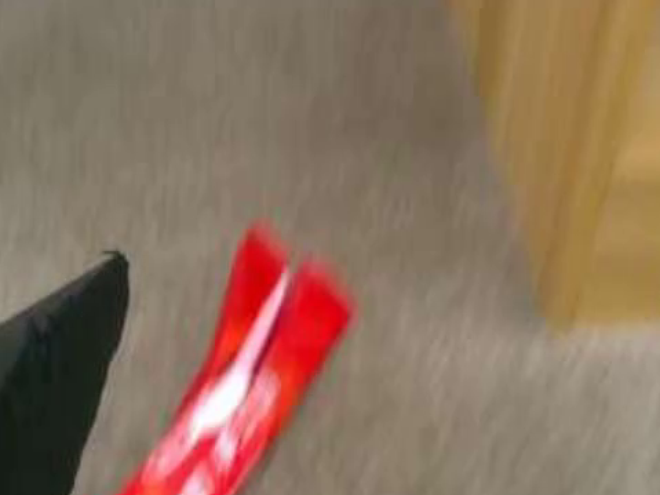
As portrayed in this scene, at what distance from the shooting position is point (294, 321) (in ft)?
1.303

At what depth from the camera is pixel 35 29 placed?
2.076 feet

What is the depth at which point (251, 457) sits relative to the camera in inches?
14.10

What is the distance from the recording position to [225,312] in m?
0.399

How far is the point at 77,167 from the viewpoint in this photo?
516 mm

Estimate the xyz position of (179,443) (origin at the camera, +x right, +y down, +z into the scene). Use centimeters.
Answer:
(-7.9, 7.8, 35.3)

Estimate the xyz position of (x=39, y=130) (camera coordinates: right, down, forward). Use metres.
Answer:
(-0.232, -0.070, 0.543)

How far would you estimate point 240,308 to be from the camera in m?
0.399

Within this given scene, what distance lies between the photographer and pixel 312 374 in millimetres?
395

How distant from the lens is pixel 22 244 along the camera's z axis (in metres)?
0.466

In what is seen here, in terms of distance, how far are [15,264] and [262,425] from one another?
20.5 centimetres

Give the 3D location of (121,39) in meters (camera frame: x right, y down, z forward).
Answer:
(-0.190, -0.143, 0.625)

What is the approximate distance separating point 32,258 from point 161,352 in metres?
0.117

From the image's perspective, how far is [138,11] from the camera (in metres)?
0.657
